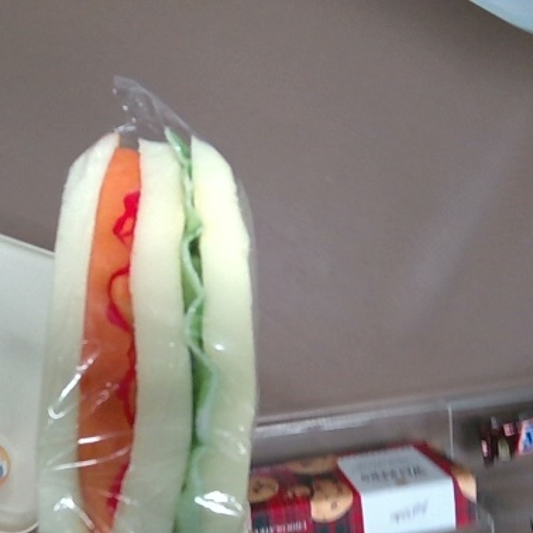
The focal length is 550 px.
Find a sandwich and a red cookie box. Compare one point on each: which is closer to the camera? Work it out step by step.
Sandwich: at (150, 395), depth ≈ 12.4 cm
Red cookie box: at (391, 492), depth ≈ 41.5 cm
Compare the depths: 12.4 < 41.5
Closer: sandwich
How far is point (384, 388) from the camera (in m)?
0.52
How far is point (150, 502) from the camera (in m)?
0.12
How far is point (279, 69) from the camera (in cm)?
48.8
